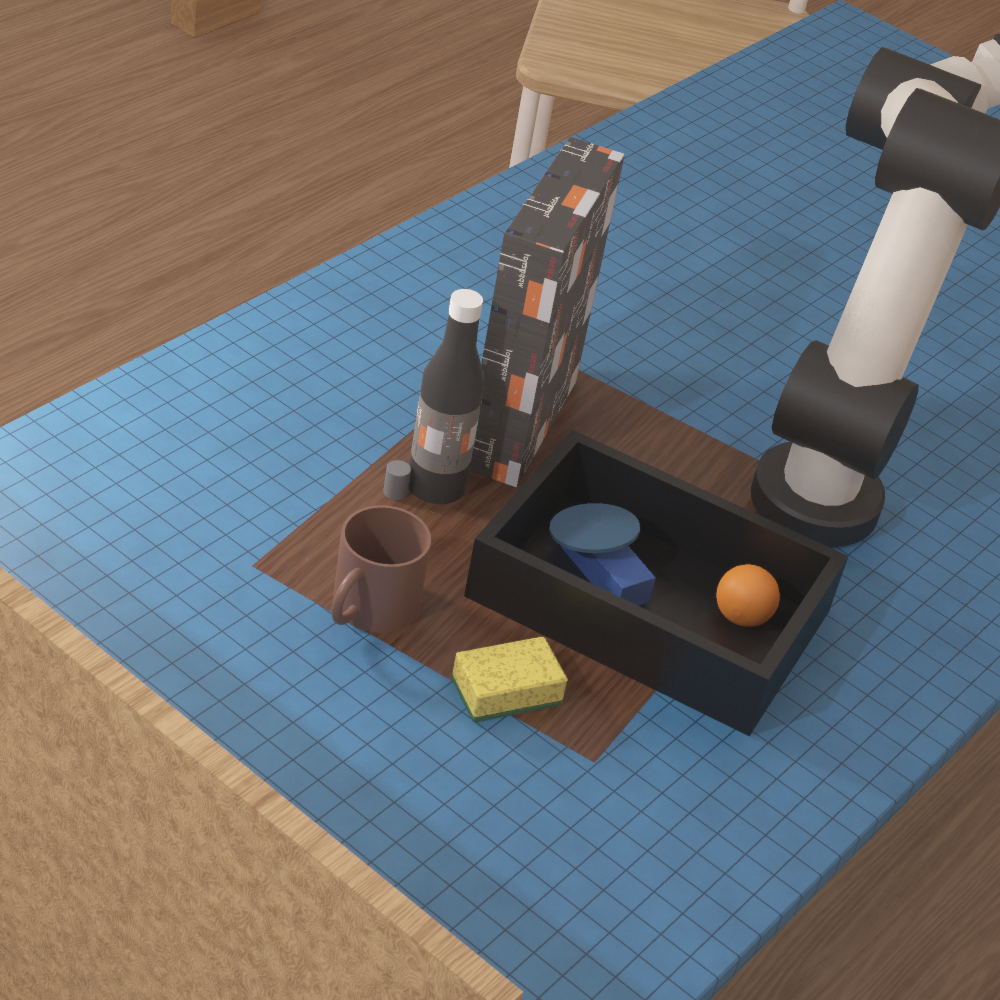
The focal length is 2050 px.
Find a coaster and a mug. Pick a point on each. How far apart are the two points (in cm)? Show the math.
Coaster: at (594, 528), depth ≈ 196.3 cm
Mug: at (379, 585), depth ≈ 184.7 cm
Difference across the image ≈ 20.6 cm
Depth difference = 196.3 - 184.7 = 11.6 cm
Total distance = √(difference across the image² + depth difference²) = √(20.6² + 11.6²) = 23.6 cm
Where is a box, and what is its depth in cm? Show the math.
Position in the image: (543, 306)
Edge pixels: (502, 482), (576, 139)
Apparent span = √((576 - 502)² + (482 - 139)²) = 351 px
Physical span ≈ 34.9 cm
Depth = focal length · physical span / apparent span = 2050 · 34.9 / 351 = 203.8 cm
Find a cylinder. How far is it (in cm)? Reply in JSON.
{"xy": [397, 480], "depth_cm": 201.1}
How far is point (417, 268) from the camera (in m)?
2.331
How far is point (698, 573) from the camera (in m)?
2.007
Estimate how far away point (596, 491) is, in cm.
204.2
